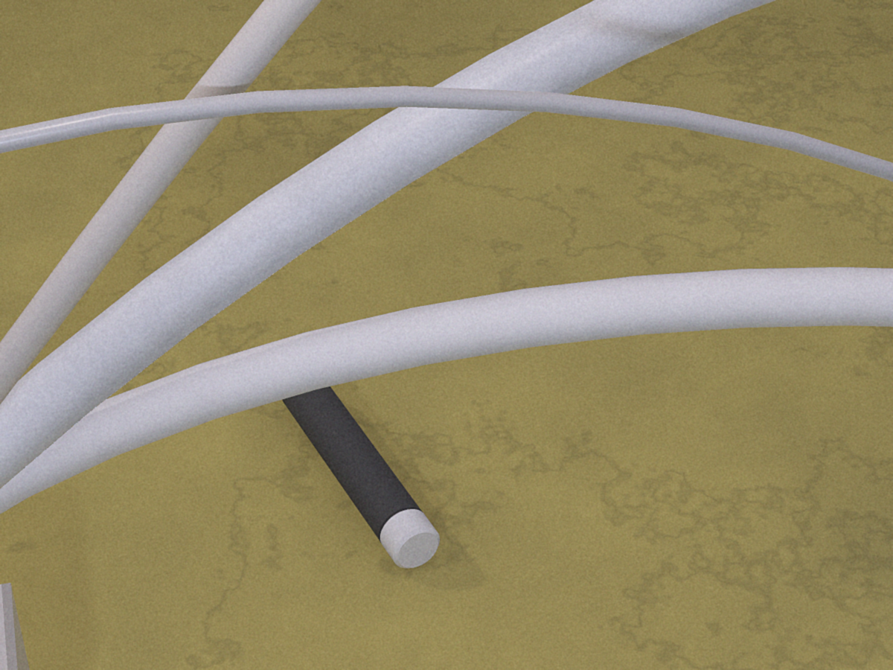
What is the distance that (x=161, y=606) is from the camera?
486 millimetres

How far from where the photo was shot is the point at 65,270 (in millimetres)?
293

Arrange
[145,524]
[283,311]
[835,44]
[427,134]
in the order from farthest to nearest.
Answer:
[835,44], [283,311], [145,524], [427,134]

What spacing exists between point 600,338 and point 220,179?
0.312 m

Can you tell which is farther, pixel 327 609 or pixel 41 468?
pixel 327 609

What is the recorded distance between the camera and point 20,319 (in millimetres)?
301

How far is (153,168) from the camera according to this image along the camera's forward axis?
279mm

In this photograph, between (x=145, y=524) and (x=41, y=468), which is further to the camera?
(x=145, y=524)

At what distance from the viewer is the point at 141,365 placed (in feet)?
1.170

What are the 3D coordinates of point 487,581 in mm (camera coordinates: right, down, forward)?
(11, 66, 493)

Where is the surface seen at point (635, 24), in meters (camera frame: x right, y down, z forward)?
(0.036, -0.059, 0.351)

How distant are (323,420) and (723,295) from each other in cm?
19.3

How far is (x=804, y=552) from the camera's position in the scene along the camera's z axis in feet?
1.642

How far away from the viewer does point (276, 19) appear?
0.869 feet

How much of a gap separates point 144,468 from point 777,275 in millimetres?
233

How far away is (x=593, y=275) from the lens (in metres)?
0.601

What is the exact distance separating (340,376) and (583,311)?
0.050 m
